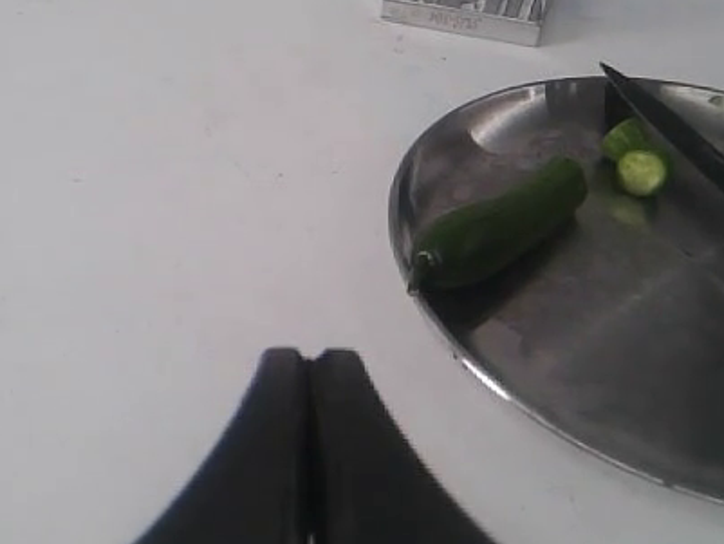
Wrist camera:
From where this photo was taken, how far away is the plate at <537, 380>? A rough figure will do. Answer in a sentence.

Measured from the camera, the plate at <537, 380> is 13 inches away.

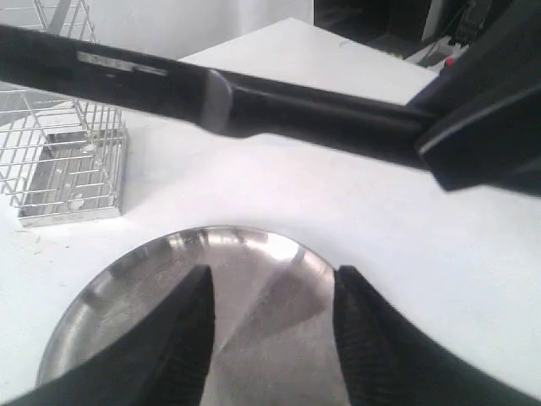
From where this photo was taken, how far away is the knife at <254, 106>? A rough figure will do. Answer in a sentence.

Measured from the camera, the knife at <254, 106> is 4 inches away.

